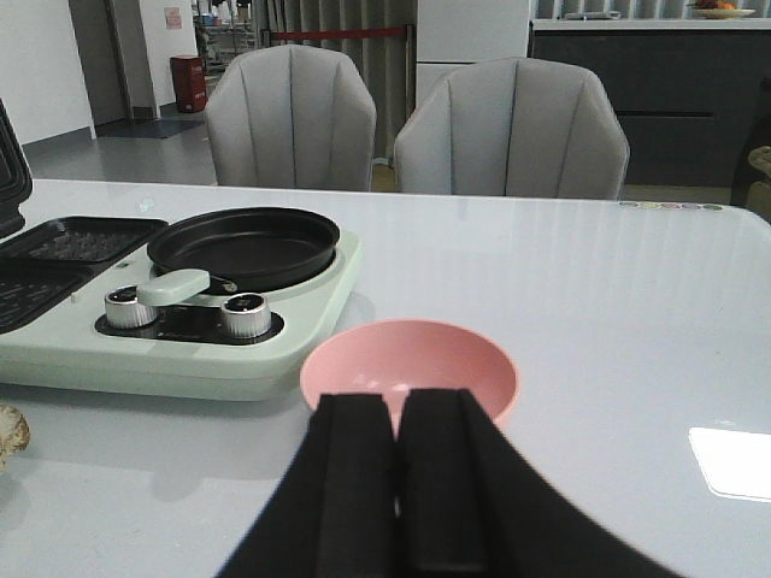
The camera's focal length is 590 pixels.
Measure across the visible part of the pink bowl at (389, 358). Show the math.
True size: about 13.1 cm
Edges: (300, 374), (517, 374)
Size in pixels = 517 - 300 = 217 px
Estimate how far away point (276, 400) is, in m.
0.435
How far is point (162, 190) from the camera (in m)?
0.941
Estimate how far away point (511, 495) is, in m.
0.079
